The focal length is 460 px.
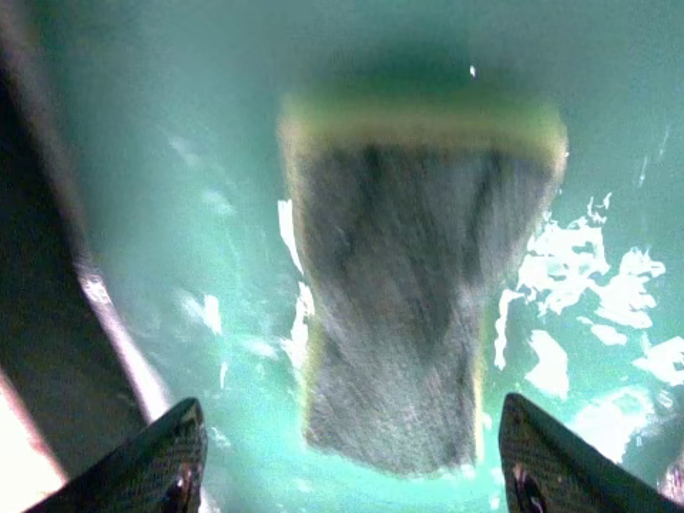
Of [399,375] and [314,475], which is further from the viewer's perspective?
[314,475]

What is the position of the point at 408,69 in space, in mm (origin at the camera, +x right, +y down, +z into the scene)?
(13, -36, 89)

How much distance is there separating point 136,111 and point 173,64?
14 mm

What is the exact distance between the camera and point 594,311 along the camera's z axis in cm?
11.3

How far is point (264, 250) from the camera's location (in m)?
0.11

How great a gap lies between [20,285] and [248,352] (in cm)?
5.7

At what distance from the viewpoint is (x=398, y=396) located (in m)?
0.11

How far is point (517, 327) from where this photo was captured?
11.8cm

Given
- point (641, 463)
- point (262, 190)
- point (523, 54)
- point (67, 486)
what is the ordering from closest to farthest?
point (67, 486)
point (523, 54)
point (262, 190)
point (641, 463)

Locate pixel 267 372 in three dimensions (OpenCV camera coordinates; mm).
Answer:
(-22, 34, 137)

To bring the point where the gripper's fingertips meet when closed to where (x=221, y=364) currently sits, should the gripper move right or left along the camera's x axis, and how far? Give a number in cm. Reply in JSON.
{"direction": "left", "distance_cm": 3.7}

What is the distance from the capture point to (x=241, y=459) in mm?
160

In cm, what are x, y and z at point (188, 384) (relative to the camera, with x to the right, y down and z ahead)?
(-4.7, 3.9, 14.2)

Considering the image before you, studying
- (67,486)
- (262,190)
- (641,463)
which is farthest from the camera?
(641,463)

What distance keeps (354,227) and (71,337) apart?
8.1 cm

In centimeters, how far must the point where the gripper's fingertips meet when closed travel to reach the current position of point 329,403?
2.1

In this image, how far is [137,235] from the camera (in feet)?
0.38

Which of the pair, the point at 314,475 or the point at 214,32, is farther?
the point at 314,475

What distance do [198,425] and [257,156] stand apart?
5.7 cm

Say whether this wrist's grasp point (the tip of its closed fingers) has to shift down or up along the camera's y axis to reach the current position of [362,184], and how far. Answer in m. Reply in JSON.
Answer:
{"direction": "up", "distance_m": 0.048}

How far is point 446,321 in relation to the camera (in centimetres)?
9.9

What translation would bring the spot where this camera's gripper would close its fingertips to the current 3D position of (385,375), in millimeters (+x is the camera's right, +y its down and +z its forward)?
(8, -6, 12)

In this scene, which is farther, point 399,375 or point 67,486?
point 399,375

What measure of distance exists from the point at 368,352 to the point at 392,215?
34 millimetres

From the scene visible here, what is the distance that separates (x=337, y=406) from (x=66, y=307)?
0.07m

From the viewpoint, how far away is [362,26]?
8.6cm

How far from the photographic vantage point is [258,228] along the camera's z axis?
11.1 centimetres
